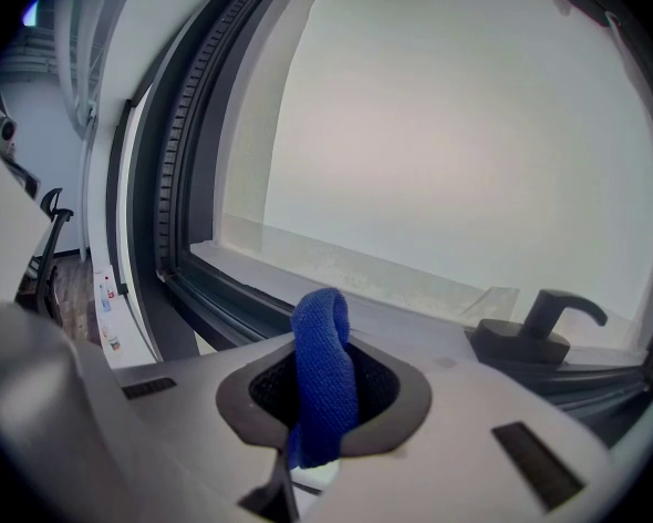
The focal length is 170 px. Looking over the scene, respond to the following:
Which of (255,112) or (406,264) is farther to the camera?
(255,112)

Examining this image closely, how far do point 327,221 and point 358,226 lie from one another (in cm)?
3.1

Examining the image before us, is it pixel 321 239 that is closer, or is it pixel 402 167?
pixel 402 167

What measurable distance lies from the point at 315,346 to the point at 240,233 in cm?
18.6

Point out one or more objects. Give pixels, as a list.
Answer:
- handle [539, 325]

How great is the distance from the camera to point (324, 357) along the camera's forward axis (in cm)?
6.7

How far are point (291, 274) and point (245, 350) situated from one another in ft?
0.367

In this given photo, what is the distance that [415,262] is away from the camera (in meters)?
0.135

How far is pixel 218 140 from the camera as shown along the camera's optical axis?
0.550 ft

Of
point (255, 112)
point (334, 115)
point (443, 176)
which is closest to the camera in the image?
point (443, 176)

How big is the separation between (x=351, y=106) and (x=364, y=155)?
5.6 cm

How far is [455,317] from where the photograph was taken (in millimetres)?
129

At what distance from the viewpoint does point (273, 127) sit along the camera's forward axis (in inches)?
6.20

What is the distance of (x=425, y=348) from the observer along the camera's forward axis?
0.348ft

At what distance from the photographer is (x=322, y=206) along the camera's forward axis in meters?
0.157

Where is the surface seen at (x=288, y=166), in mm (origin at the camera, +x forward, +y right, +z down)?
(161, -41, -101)

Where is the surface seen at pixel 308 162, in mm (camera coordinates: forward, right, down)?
(152, -19, -100)

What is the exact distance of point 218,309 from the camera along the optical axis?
0.140 m
